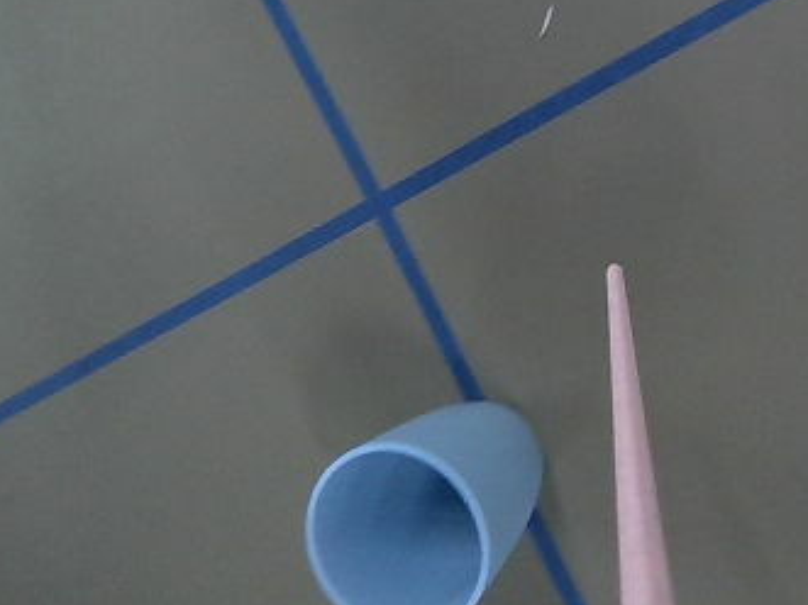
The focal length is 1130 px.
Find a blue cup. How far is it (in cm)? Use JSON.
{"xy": [418, 513], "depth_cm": 52.0}
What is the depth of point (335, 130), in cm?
55.9
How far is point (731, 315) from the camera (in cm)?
50.2
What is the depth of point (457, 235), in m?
0.542
